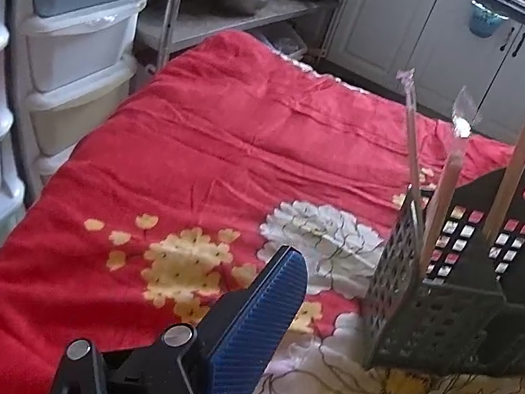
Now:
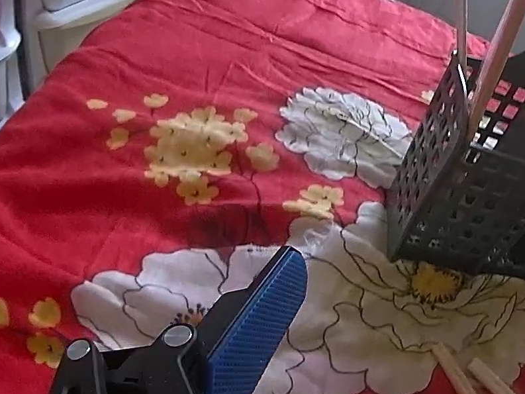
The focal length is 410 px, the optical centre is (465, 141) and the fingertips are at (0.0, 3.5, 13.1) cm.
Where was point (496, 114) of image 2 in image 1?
[454, 234]
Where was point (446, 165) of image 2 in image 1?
[405, 295]
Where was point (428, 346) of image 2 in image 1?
out of view
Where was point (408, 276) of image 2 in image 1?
[381, 381]
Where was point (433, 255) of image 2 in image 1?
[404, 361]
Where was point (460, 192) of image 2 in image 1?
[420, 314]
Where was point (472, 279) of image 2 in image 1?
[440, 380]
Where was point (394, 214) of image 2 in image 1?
[369, 322]
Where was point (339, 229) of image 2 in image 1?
[318, 344]
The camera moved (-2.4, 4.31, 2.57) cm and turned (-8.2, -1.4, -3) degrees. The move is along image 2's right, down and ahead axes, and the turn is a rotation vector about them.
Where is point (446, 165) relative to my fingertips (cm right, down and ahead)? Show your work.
Same point in image 1: (405, 295)
Lens distortion: too large to triangulate
Depth ≈ 20.8 cm
Right of the camera = (x - centre x) * depth / focal length = (446 - 465) * 20.8 / 410 = -1.0 cm
Down from the camera = (y - centre y) * depth / focal length = (165 - 141) * 20.8 / 410 = 1.2 cm
Offset = (right, down, depth) - fingertips = (-1.0, 1.2, 20.8) - (0.0, 3.5, 13.1) = (-1.0, -2.3, 7.7) cm
Would closing now pinch that exact spot? no
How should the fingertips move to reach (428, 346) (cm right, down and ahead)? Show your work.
Same point in image 1: out of view, so can't triangulate
Depth ≈ 21.3 cm
Right of the camera ≈ -2.1 cm
Down from the camera ≈ 11.7 cm
Offset = (right, down, depth) - fingertips = (-2.1, 11.7, 21.3) - (0.0, 3.5, 13.1) = (-2.1, 8.2, 8.2) cm
Would closing now pinch that exact spot? no
